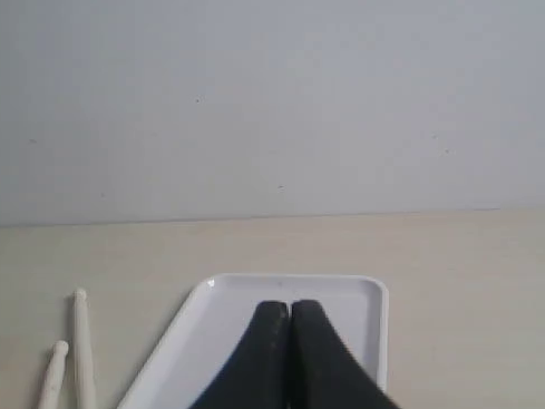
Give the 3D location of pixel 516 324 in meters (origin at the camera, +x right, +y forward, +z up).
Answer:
(0.204, 0.462, -0.101)

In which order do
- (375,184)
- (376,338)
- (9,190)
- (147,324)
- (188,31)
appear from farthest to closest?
(9,190), (375,184), (188,31), (147,324), (376,338)

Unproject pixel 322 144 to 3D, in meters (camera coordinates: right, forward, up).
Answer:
(0.060, 0.649, 0.072)

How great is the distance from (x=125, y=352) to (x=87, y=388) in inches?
1.81

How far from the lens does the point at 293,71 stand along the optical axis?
612 millimetres

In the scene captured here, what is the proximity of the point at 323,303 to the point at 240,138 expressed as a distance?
242 mm

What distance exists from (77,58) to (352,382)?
24.96 inches

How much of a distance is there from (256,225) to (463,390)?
34.9cm

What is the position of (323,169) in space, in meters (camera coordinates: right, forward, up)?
(0.062, 0.665, 0.042)

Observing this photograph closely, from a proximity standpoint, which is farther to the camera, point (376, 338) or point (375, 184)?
point (375, 184)

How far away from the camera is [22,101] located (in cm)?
67.4

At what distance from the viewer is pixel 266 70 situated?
61.5cm

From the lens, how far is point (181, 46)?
61.5 centimetres

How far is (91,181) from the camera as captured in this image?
0.716 metres

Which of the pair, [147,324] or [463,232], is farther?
[463,232]

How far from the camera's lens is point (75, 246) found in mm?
695

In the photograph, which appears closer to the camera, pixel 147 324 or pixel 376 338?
pixel 376 338

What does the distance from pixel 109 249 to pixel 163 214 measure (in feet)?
0.276

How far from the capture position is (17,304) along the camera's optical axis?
23.06 inches

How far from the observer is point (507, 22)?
0.558m

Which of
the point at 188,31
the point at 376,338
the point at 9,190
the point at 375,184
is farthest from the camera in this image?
the point at 9,190

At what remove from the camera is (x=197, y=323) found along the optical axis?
51.0cm

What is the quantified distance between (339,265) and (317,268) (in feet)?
0.078
